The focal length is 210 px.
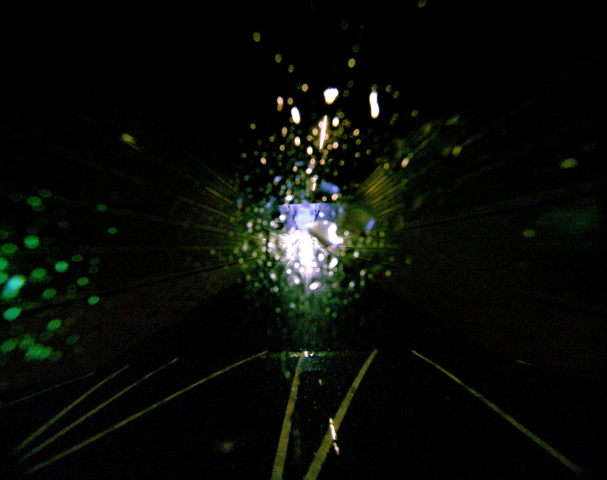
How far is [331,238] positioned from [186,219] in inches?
631

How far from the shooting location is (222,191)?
6.46 m

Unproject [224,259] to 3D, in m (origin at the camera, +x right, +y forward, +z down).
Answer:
(-2.47, 6.53, 0.53)

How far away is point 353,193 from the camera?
34.4ft

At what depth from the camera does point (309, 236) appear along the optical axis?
5881 cm

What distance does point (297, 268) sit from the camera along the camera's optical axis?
11906 mm

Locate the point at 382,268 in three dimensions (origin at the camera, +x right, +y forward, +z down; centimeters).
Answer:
(235, 642, 77)

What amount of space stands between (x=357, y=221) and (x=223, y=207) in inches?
227

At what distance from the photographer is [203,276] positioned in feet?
17.0

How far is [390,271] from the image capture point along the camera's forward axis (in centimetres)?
583

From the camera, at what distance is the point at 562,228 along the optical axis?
6.30ft

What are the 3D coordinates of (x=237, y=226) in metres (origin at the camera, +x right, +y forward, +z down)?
(-2.47, 7.81, -0.56)

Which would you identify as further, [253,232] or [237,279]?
[253,232]

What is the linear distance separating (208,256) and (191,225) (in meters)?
1.13

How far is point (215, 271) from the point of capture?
594 cm

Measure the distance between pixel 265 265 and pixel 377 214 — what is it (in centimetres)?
815

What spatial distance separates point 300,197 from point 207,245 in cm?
1297

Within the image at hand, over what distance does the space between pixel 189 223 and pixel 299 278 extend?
17.4ft

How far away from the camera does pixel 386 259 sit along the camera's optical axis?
6099mm

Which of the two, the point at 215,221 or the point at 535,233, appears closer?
the point at 535,233

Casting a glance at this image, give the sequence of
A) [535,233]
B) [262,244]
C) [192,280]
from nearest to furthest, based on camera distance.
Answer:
[535,233] → [192,280] → [262,244]

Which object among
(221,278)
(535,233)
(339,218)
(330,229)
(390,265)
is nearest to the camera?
(535,233)
